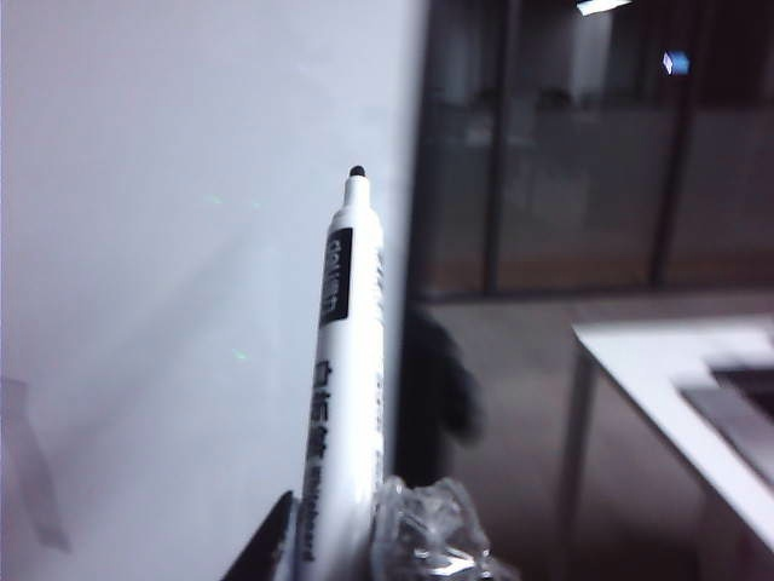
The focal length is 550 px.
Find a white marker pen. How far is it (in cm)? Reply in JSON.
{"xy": [345, 444], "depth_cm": 9.6}
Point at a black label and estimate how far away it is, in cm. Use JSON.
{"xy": [334, 301], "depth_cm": 11.7}
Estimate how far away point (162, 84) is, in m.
0.261
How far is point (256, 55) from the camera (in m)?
0.263
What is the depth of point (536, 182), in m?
2.878
